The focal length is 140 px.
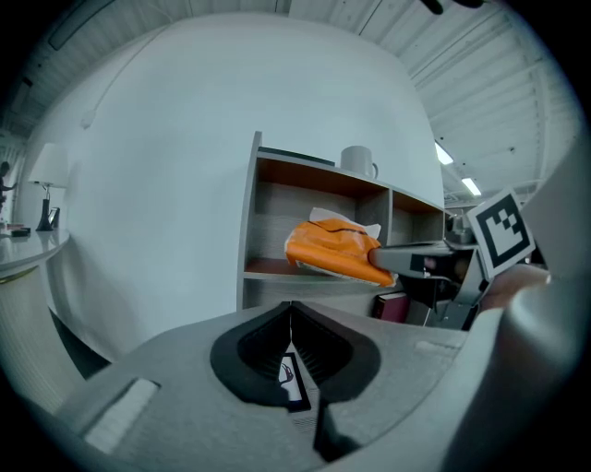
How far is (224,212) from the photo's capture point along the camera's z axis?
33.2 cm

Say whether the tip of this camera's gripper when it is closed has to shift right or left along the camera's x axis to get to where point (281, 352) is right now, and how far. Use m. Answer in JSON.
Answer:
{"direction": "left", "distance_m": 0.019}

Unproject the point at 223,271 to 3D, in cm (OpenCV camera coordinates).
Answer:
(-18.6, 9.7, 33.6)

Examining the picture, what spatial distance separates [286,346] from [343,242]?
140mm

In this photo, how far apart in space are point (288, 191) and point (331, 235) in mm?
226

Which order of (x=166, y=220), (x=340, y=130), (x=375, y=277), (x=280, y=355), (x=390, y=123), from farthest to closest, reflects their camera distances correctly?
(x=390, y=123), (x=340, y=130), (x=166, y=220), (x=375, y=277), (x=280, y=355)

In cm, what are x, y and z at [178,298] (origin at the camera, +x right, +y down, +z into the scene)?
(-33.1, 18.2, 31.0)

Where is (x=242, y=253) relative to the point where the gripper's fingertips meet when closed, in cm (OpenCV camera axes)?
(-9.5, -2.1, 11.1)

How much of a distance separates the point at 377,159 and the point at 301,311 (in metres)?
0.549

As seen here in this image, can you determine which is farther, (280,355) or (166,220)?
(166,220)

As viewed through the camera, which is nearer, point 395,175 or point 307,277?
point 307,277

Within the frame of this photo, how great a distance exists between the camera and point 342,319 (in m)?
0.077

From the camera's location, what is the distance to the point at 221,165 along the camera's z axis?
32.3 centimetres

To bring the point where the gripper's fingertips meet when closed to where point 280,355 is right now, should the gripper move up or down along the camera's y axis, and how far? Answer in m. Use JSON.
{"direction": "down", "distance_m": 0.040}

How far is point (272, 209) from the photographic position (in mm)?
360

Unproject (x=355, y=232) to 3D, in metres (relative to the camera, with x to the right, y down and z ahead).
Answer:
(0.085, -0.003, 0.187)

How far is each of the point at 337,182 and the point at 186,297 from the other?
500 mm

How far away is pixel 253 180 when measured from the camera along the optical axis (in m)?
0.235

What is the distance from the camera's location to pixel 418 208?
385 mm

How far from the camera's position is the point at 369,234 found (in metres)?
0.193

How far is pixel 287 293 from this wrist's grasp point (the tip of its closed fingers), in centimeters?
28.9

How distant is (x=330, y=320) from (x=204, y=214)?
368 mm

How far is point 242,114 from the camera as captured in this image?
325 mm

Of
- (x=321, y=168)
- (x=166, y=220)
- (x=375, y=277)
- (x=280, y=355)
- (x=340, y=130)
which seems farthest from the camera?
(x=340, y=130)

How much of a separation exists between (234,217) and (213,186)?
9.9 cm

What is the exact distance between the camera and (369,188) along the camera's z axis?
30.5 centimetres
